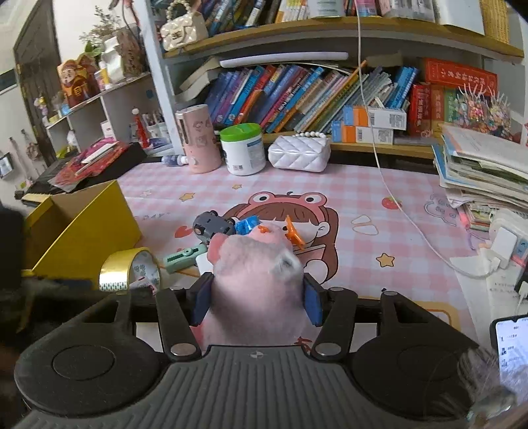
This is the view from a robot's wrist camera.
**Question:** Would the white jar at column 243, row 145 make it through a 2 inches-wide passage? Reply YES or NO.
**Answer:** NO

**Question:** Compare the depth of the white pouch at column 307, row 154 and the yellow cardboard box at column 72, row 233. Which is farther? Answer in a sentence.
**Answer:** The white pouch is the farther one.

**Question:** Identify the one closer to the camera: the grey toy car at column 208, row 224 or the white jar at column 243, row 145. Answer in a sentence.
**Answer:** The grey toy car is closest.

